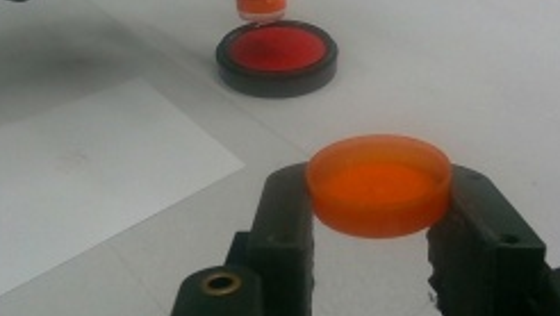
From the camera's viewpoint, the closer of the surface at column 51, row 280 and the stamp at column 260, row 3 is the surface at column 51, row 280.
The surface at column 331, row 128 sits 24.5 cm from the camera.
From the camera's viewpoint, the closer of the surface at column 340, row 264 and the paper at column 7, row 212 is the surface at column 340, row 264.
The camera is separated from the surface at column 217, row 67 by 29.7 cm.
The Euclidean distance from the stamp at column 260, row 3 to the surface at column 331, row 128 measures 7.3 cm.
